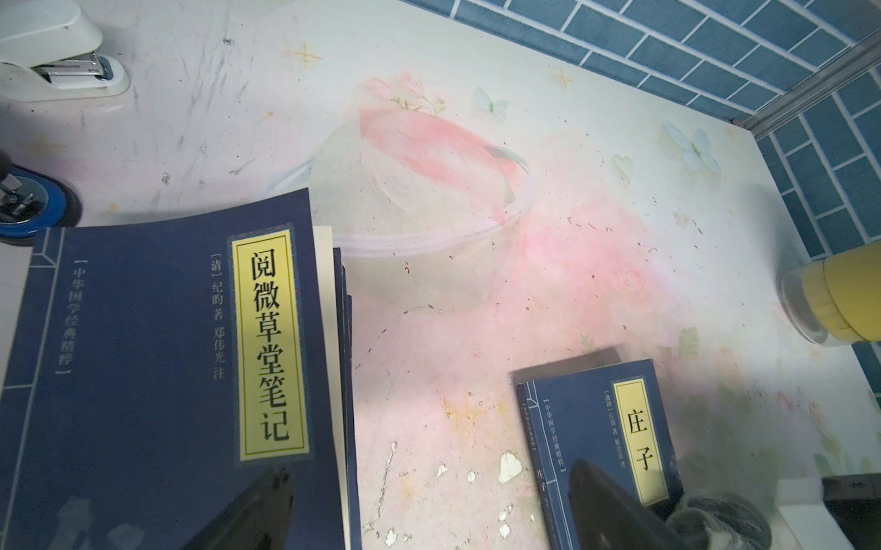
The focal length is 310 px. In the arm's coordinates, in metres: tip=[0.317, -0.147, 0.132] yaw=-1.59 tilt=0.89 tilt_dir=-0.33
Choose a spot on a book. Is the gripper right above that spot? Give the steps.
Book: at (592, 415)
Spot straight below the gripper: (365, 442)
Gap right in the picture ≈ 0.171 m
Gap up in the picture ≈ 0.015 m
Picture right, in the arm's axes = (cos(yaw), sin(yaw)) = (cos(-1.59), sin(-1.59)) = (-0.019, -1.000)
Picture up, in the arm's axes = (-sin(yaw), cos(yaw)) = (1.000, -0.019)
Move = gap right · picture right + gap up · picture up = 0.171 · (-0.019, -1.000) + 0.015 · (1.000, -0.019) = (0.012, -0.171) m
New position = tip + move = (0.317, -0.147) + (0.012, -0.171) = (0.329, -0.318) m
Length of the move = √(0.012² + (-0.171)²) = 0.171 m
Lined up (within 0.02 m)? 0.171 ≥ 0.02, so no
